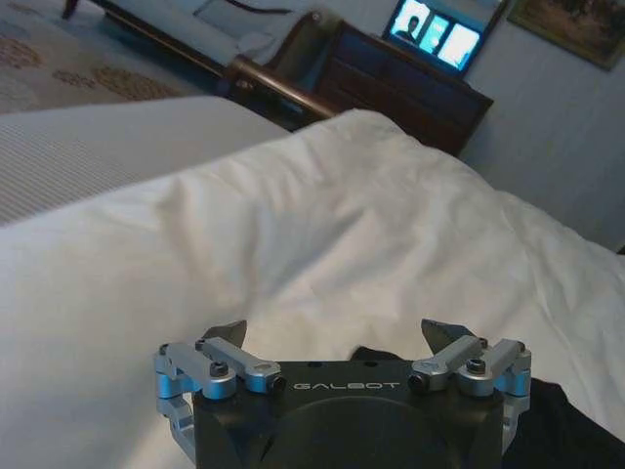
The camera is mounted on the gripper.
viewer distance to pixel (x=590, y=249): 43 inches
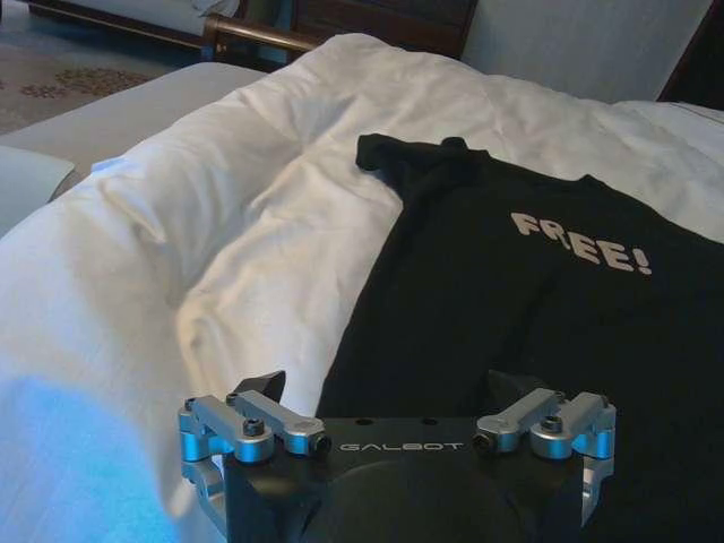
viewer distance to pixel (x=377, y=320): 14 inches
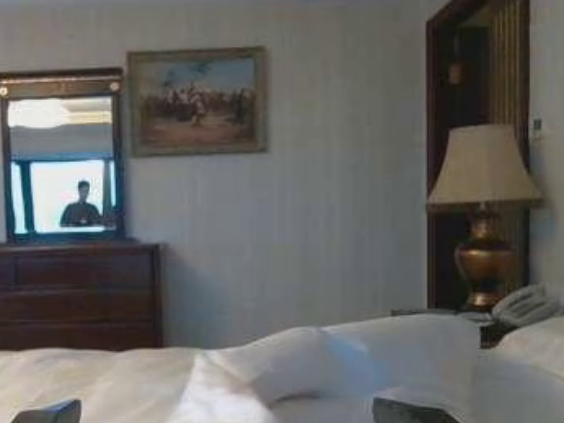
viewer distance to pixel (x=12, y=103): 142 inches
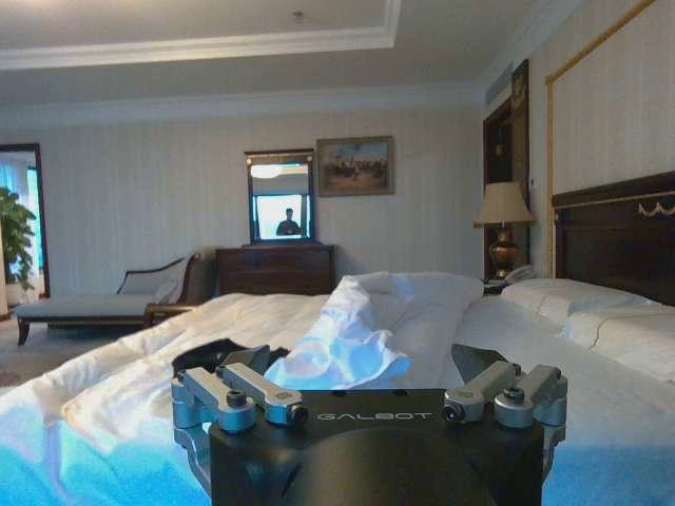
viewer distance to pixel (x=565, y=314): 68 inches
